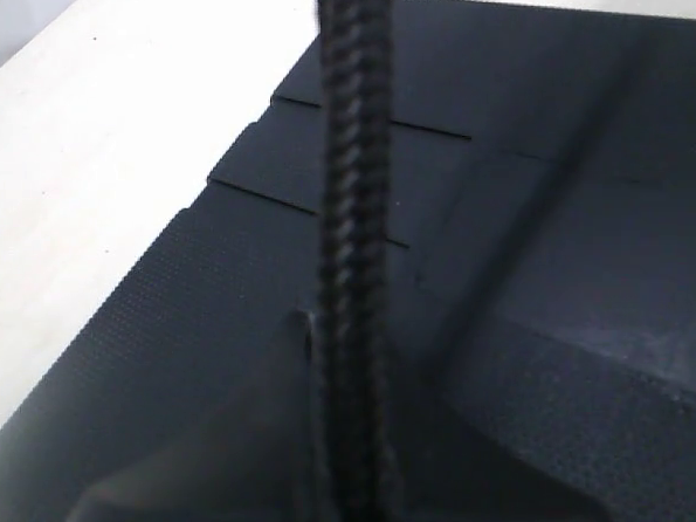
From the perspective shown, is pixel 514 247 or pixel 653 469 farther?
pixel 514 247

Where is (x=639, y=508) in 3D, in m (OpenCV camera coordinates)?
(0.051, 0.043, 0.104)

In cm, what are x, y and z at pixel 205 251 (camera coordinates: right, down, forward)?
(-4.1, -0.3, 16.3)

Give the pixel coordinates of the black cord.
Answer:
(348, 208)

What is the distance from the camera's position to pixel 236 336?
0.472 ft

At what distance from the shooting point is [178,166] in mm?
274

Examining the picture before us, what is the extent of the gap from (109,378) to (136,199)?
0.471ft

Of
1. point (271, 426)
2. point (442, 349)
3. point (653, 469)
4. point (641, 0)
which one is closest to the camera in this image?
point (271, 426)

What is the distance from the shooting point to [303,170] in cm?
17.1

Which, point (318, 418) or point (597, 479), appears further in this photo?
point (597, 479)

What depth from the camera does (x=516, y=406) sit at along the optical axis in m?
0.119

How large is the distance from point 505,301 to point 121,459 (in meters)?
0.092

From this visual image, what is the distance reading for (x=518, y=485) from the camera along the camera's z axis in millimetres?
60

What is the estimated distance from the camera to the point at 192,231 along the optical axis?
0.169 m

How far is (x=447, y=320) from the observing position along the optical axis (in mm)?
132

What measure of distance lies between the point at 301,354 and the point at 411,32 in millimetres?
134

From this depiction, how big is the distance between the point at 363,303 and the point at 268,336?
0.216 feet

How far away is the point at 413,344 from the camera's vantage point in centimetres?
13.1
